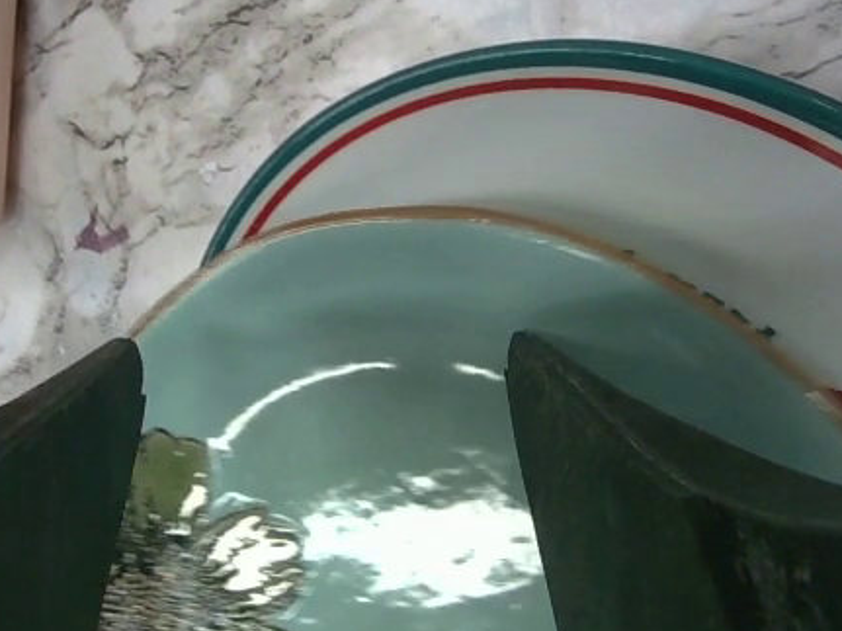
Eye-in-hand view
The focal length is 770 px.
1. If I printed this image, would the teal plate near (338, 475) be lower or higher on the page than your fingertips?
lower
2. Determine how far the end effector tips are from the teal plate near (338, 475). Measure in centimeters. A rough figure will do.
4 centimeters
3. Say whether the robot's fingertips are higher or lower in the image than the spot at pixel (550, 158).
lower
